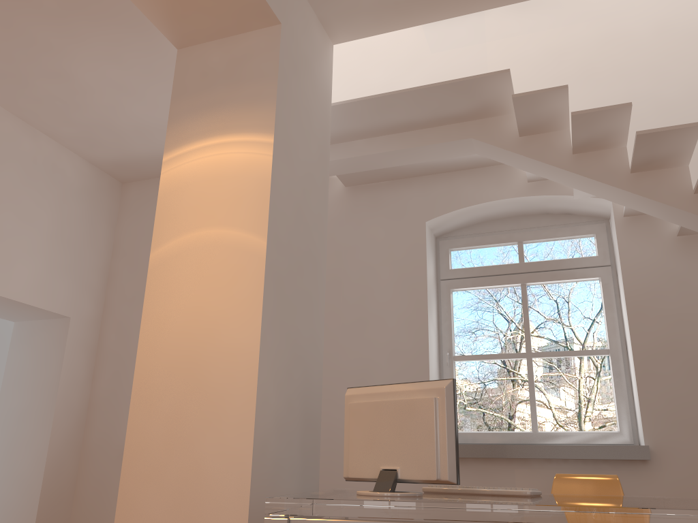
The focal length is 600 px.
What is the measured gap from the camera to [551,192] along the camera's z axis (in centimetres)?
432

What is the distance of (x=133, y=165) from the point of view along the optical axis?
544 centimetres

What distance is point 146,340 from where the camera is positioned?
109 inches

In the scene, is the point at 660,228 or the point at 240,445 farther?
the point at 660,228

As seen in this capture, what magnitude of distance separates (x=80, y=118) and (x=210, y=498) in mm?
3452

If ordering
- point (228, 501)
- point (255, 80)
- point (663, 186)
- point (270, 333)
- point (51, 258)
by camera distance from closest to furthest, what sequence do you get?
1. point (228, 501)
2. point (270, 333)
3. point (255, 80)
4. point (663, 186)
5. point (51, 258)

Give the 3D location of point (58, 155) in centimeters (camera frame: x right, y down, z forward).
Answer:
(-244, -89, 507)

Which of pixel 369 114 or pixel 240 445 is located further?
pixel 369 114

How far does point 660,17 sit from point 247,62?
10.6 ft

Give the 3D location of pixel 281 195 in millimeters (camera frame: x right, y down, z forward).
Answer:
(-325, -315, 2895)

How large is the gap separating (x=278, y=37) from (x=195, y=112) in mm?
566

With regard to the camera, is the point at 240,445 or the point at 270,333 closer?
the point at 240,445

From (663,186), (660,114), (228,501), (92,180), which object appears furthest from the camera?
(92,180)

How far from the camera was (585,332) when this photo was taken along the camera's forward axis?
5931 millimetres

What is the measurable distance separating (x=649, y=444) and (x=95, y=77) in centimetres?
433

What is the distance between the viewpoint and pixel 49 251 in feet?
16.0

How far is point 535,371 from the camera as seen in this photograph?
598 cm

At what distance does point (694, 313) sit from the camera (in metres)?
3.76

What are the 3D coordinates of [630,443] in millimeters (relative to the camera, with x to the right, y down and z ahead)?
(1839, 1190, 3945)

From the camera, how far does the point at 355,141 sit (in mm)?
4222

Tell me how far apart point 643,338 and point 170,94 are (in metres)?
3.63

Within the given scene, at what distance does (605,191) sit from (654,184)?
0.88 ft

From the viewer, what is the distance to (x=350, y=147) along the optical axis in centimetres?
422
